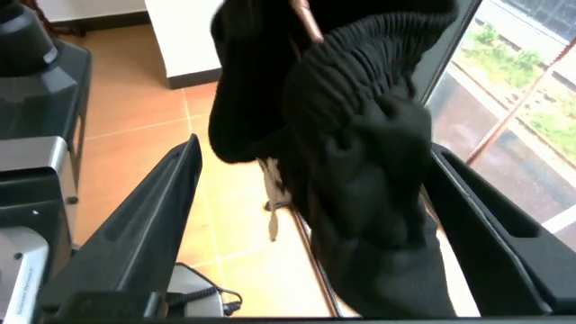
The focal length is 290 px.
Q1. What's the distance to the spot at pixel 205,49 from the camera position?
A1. 59.0 inches

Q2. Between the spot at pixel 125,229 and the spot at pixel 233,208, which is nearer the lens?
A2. the spot at pixel 125,229

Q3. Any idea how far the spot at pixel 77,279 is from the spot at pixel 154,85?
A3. 64.5 inches

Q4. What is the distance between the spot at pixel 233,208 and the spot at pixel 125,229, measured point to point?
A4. 43.5 inches

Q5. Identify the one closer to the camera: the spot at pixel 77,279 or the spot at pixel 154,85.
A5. the spot at pixel 77,279

